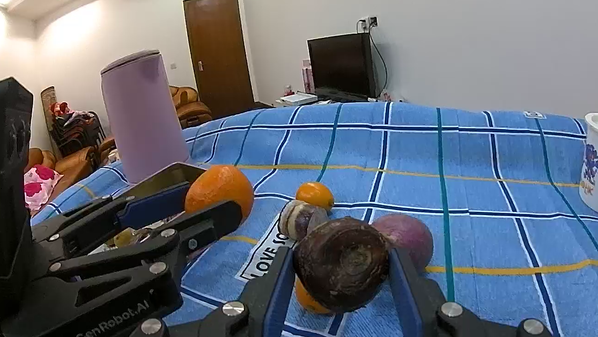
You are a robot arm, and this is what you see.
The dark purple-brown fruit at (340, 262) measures 39 millimeters across.
